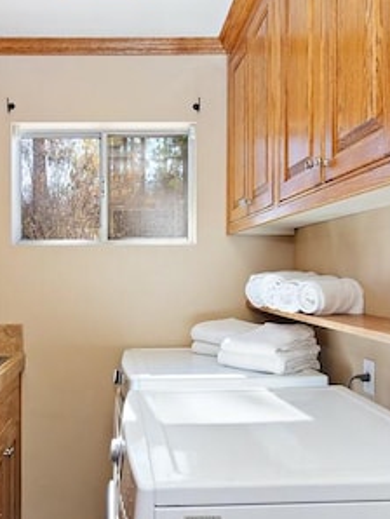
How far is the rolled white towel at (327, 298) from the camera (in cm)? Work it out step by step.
Edges: (298, 295), (364, 295)
Real size ≈ 22.6 cm
Size in pixels = 364 − 298 = 66 px
Focal length ≈ 590 px
Depth = focal length × real size ÷ size in pixels = 590 × 22.6 ÷ 66 = 202.0 cm
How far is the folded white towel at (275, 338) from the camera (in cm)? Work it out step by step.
Edges: (222, 341), (317, 341)
Real size ≈ 37.5 cm
Size in pixels = 317 − 222 = 95 px
Depth = focal length × real size ÷ size in pixels = 590 × 37.5 ÷ 95 = 232.9 cm
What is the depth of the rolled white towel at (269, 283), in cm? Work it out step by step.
Edges: (252, 306), (301, 271)
Real size ≈ 24.6 cm
Size in pixels = √((301 − 252)² + (306 − 271)²) = 60 px
Depth = focal length × real size ÷ size in pixels = 590 × 24.6 ÷ 60 = 241.9 cm
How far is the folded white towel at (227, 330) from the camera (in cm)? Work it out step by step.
Edges: (190, 332), (258, 324)
Real size ≈ 31.6 cm
Size in pixels = √((258 − 190)² + (332 − 324)²) = 68 px
Depth = focal length × real size ÷ size in pixels = 590 × 31.6 ÷ 68 = 274.2 cm
